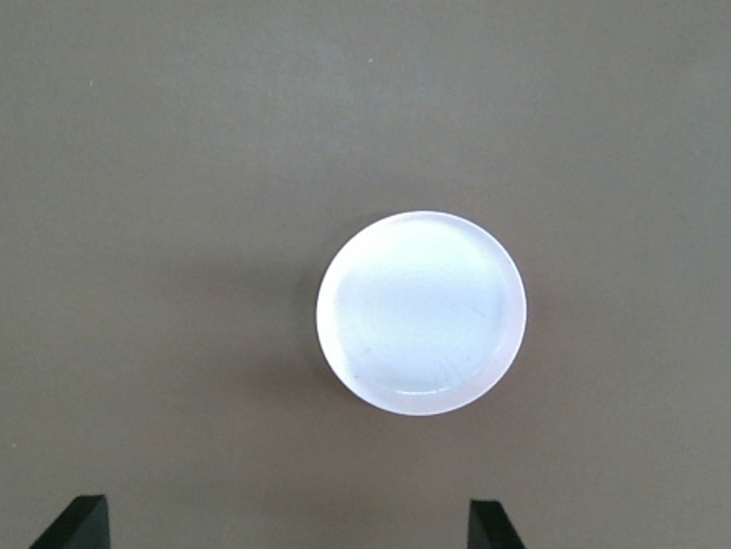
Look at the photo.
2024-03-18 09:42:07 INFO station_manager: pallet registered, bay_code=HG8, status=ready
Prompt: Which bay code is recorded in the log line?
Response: The recorded bay code is HG8.

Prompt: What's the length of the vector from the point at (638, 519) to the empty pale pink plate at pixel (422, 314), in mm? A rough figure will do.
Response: About 299mm.

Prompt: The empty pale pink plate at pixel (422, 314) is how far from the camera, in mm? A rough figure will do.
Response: About 558mm.

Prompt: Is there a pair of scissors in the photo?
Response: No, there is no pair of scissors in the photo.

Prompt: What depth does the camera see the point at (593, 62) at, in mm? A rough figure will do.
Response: About 533mm.

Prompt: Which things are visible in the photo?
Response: A round white dish or lid, a plain brownish-grey surface and two dark gripper fingertips are visible.

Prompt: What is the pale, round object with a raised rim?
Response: It appears to be a shallow dish or a lid.

